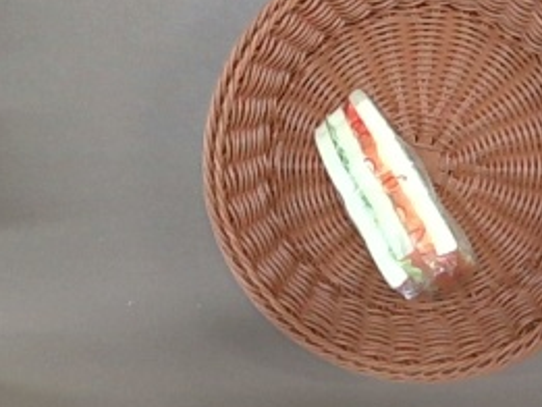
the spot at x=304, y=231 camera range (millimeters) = 595
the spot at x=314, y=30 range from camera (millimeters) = 569
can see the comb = No
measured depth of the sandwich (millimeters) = 496
